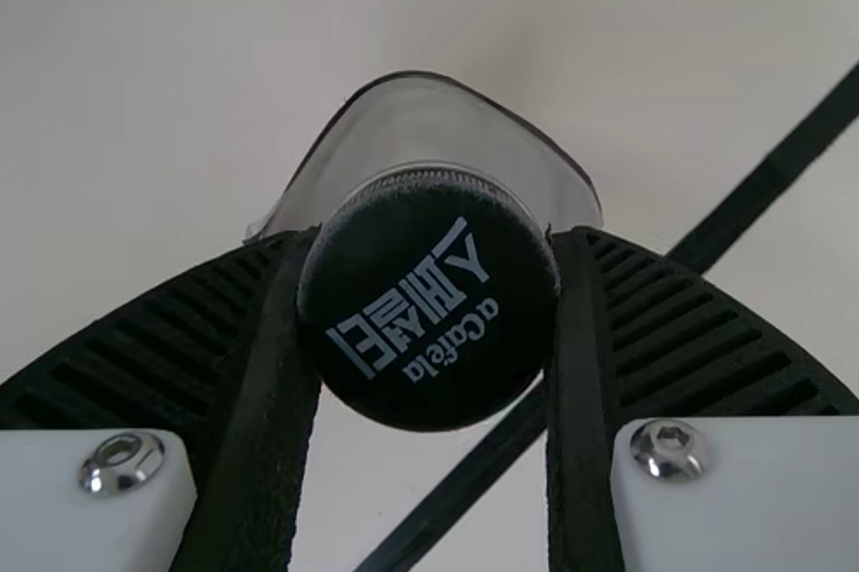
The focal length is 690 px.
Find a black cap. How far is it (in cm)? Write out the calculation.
Pixel: (427, 288)
Endpoints: (428, 169), (428, 429)
Apparent size = 429 - 169 = 260 px
Physical size: about 3.9 cm
Depth = focal length * physical size / apparent size = 690 * 3.9 / 260 = 10.3 cm
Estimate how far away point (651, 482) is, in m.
0.06
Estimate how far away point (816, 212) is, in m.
0.33
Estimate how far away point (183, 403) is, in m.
0.08
